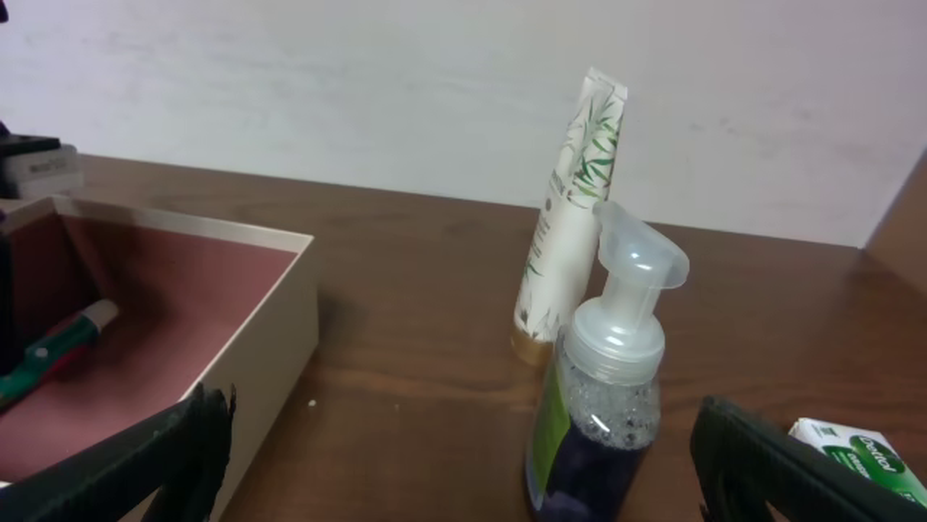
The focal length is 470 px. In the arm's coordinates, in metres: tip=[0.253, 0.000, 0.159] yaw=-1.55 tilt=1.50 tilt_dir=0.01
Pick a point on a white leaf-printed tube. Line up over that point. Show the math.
White leaf-printed tube: pixel (558, 267)
Spot straight below the gripper: below the picture
Gap right in the picture ≈ 0.070 m
Gap up in the picture ≈ 0.207 m
Picture right, in the arm's axes = (cos(yaw), sin(yaw)) = (cos(-1.55), sin(-1.55)) = (0.021, -1.000)
Picture up, in the arm's axes = (-sin(yaw), cos(yaw)) = (1.000, 0.021)
Move = gap right × picture right + gap up × picture up = 0.070 × (0.021, -1.000) + 0.207 × (1.000, 0.021) = (0.208, -0.066) m
New position = tip + move = (0.253, 0.000) + (0.208, -0.066) = (0.461, -0.066) m
Distance to move = √(0.208² + (-0.066)²) = 0.218 m
Already lined up (within 0.02 m)? 0.218 ≥ 0.02, so no
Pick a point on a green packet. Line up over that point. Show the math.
Green packet: pixel (858, 447)
Spot straight below the gripper: below the picture
Gap right in the picture ≈ 0.253 m
Gap up in the picture ≈ 0.129 m
Picture right, in the arm's axes = (cos(yaw), sin(yaw)) = (cos(-1.55), sin(-1.55)) = (0.021, -1.000)
Picture up, in the arm's axes = (-sin(yaw), cos(yaw)) = (1.000, 0.021)
Move = gap right × picture right + gap up × picture up = 0.253 × (0.021, -1.000) + 0.129 × (1.000, 0.021) = (0.134, -0.250) m
New position = tip + move = (0.253, 0.000) + (0.134, -0.250) = (0.387, -0.250) m
Distance to move = √(0.134² + (-0.250)²) = 0.284 m
Already lined up (within 0.02 m)? 0.284 ≥ 0.02, so no
